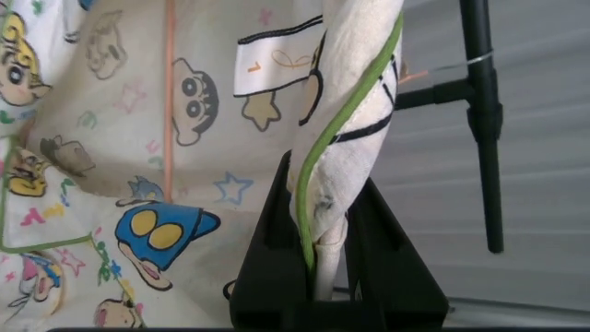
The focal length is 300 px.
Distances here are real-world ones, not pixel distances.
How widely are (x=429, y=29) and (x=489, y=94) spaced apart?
1.865ft

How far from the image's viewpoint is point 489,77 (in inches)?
13.15

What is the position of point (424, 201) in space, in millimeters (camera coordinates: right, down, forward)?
(518, 139, 1173)

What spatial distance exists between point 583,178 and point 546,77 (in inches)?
14.58

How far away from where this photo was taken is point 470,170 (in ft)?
3.33

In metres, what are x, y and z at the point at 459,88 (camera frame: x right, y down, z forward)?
(0.197, -0.092, 0.350)

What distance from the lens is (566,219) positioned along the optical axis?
993mm

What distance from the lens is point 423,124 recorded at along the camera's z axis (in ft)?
3.21

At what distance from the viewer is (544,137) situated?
2.856 ft

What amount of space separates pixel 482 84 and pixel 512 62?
1.967 ft

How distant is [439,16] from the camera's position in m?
0.78

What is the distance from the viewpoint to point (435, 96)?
0.36 meters

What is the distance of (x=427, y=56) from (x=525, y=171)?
19.66 inches

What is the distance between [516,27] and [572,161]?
1.513 ft

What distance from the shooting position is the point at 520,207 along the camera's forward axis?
40.89 inches

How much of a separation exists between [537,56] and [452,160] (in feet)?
1.24

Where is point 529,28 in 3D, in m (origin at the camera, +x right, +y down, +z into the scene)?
(0.582, -0.338, 0.724)

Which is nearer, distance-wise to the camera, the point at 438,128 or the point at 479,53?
the point at 479,53

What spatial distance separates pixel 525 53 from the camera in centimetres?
75.6
